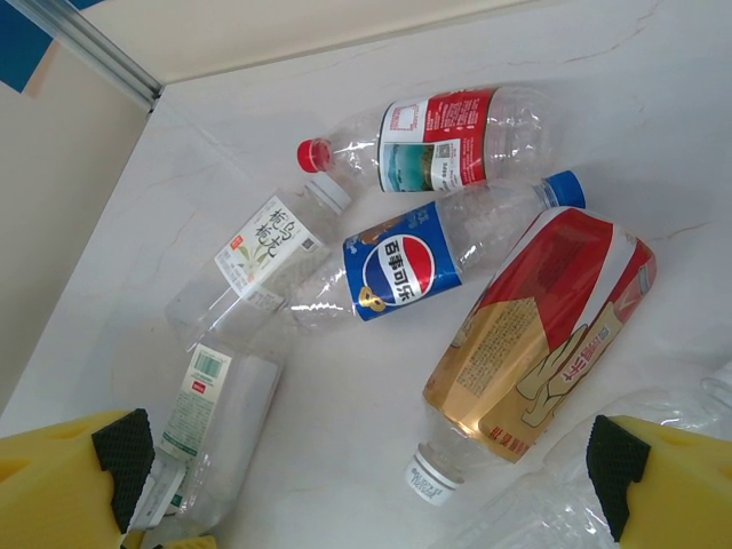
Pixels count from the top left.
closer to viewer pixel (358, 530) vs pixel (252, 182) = pixel (358, 530)
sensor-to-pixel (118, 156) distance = 0.73 metres
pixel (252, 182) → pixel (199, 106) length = 0.21 metres
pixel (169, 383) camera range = 0.44 metres
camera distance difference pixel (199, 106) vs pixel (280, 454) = 0.27 metres
